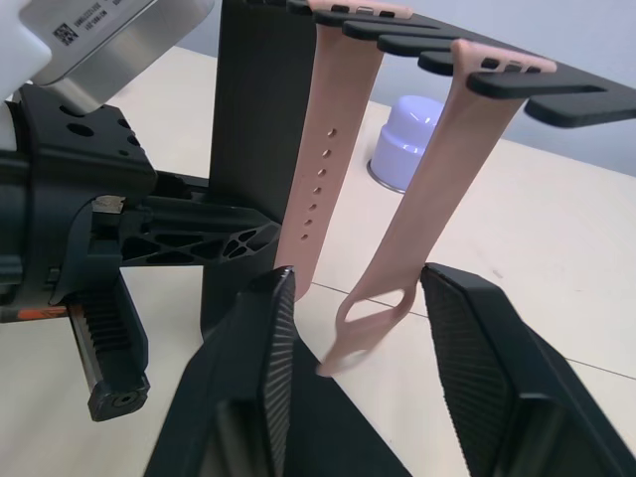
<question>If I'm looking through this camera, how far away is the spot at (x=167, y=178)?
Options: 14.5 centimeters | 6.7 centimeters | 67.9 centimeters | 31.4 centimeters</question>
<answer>14.5 centimeters</answer>
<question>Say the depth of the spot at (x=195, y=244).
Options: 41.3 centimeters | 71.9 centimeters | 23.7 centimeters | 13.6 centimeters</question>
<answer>13.6 centimeters</answer>
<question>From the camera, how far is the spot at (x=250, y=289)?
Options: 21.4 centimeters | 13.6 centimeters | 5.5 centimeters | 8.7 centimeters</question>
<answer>8.7 centimeters</answer>
